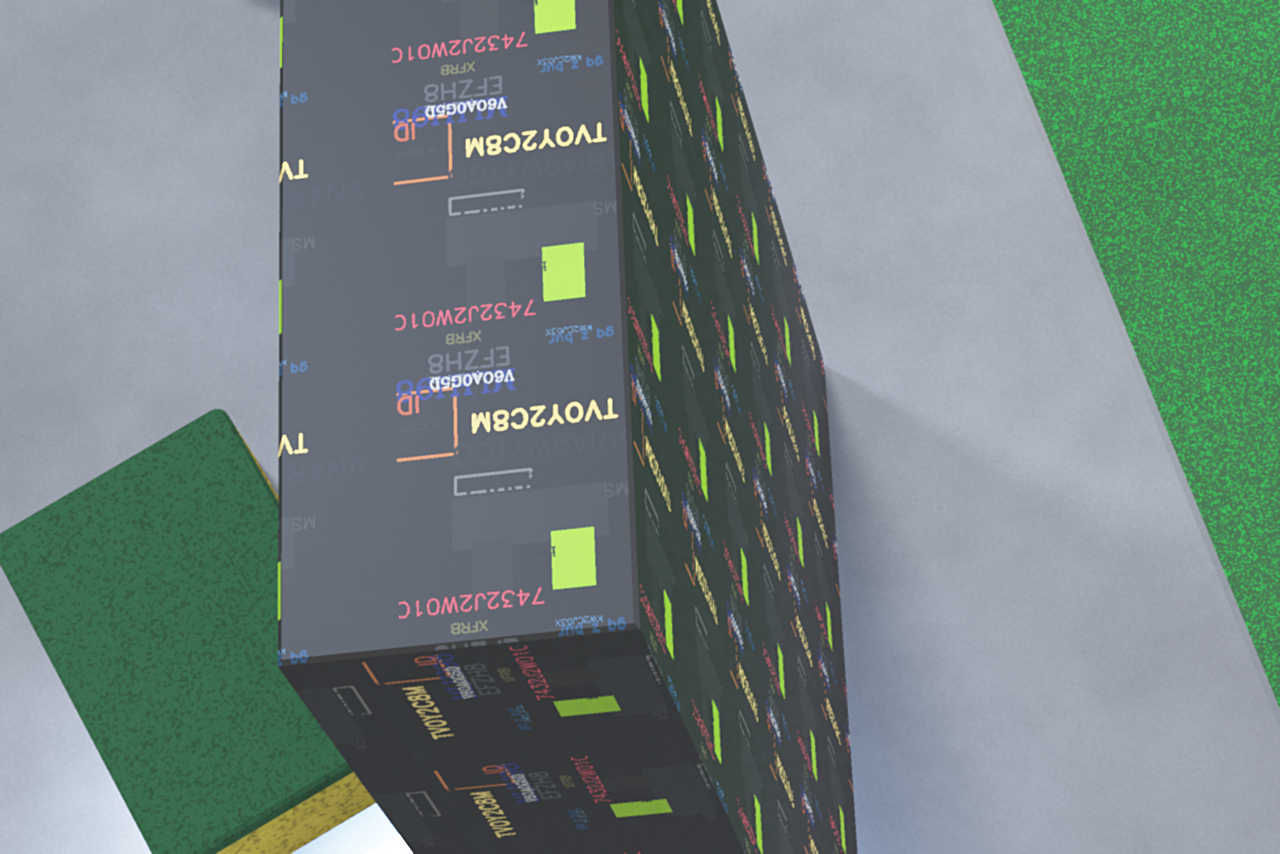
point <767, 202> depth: 83.9 centimeters.
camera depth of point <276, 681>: 89.4 centimeters.
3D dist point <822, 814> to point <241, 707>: 16.0 centimeters.
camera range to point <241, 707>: 89.2 centimeters.
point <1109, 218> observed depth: 181.6 centimeters.
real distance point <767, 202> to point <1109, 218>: 99.9 centimeters.
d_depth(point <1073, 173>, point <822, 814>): 102.0 centimeters.
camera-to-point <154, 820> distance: 88.4 centimeters.
